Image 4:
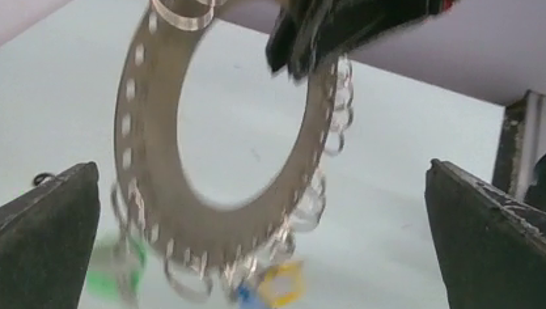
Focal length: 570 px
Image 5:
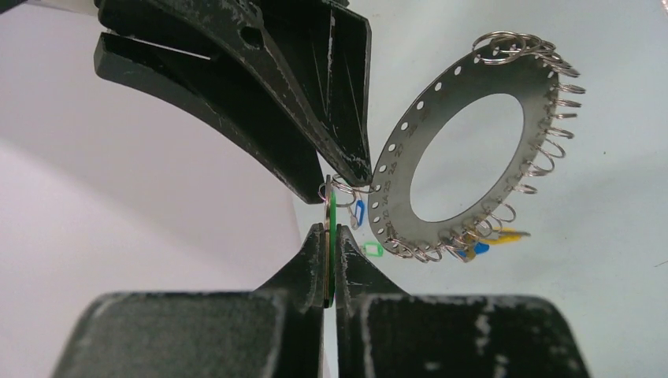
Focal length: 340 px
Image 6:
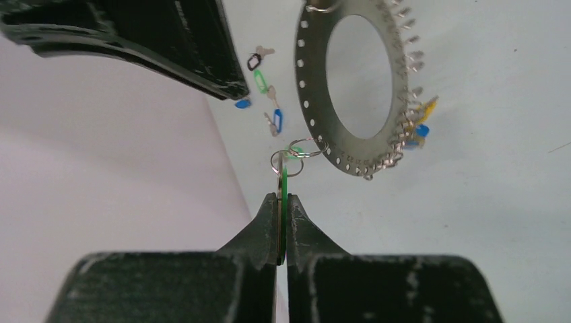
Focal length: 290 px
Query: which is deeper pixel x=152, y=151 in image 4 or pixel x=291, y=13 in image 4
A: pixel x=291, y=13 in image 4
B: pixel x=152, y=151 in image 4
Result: A: pixel x=291, y=13 in image 4
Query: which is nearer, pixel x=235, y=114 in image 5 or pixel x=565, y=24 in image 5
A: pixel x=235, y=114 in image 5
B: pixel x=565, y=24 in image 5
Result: A: pixel x=235, y=114 in image 5
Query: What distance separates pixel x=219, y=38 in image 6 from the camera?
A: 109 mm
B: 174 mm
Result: B: 174 mm
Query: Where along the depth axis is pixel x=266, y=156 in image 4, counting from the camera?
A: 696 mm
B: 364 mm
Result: A: 696 mm
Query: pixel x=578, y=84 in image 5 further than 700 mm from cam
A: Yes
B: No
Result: B: No
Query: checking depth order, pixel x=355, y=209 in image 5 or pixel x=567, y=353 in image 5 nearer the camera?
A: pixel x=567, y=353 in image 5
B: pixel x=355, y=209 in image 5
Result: A: pixel x=567, y=353 in image 5
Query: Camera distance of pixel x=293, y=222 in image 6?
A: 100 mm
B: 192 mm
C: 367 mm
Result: A: 100 mm
